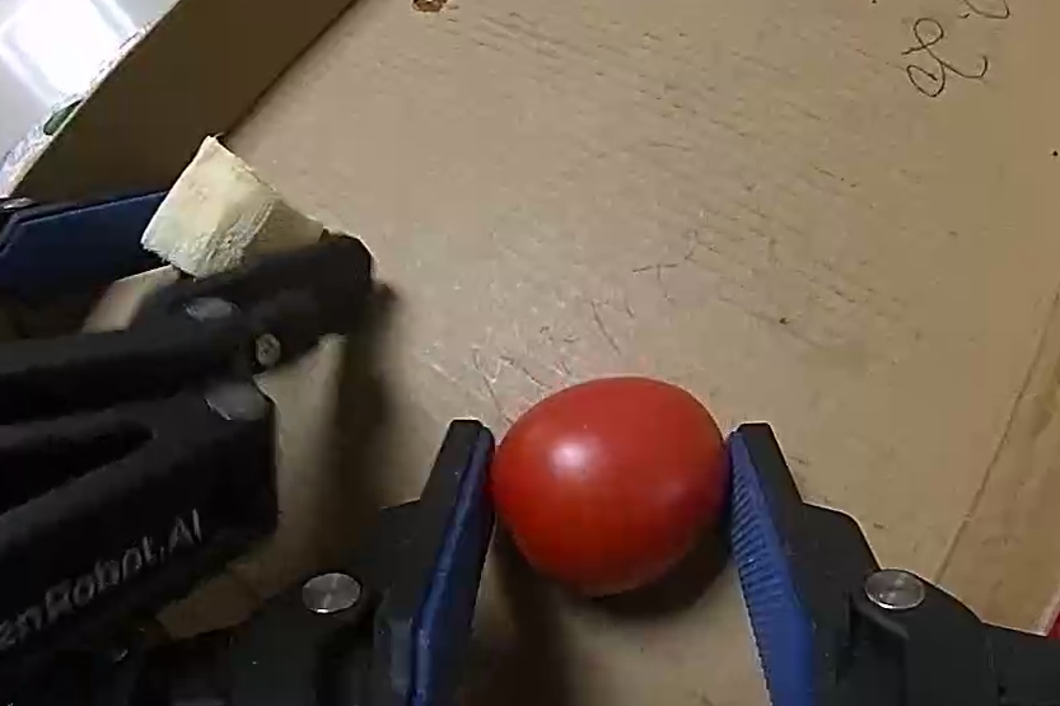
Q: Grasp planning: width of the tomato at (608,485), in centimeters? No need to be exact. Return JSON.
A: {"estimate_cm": 3}
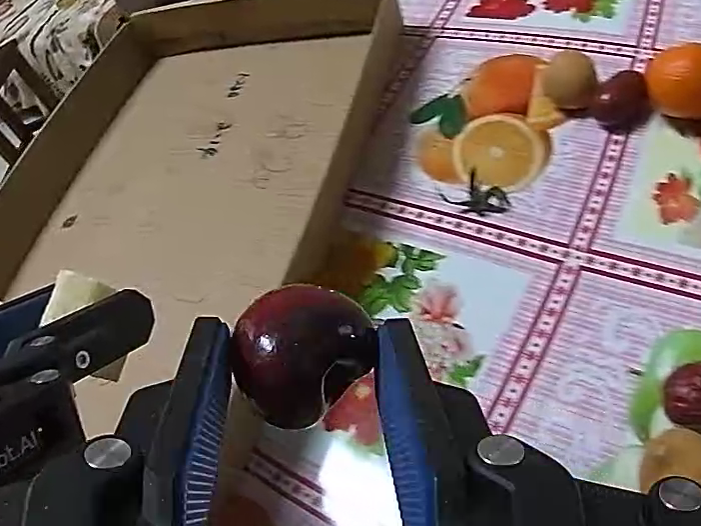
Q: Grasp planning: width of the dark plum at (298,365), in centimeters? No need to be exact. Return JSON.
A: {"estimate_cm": 3}
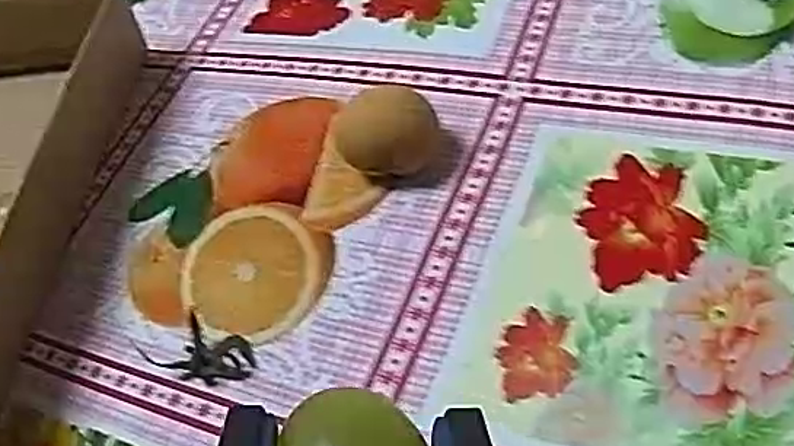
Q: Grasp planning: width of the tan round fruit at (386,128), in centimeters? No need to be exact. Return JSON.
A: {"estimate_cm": 3}
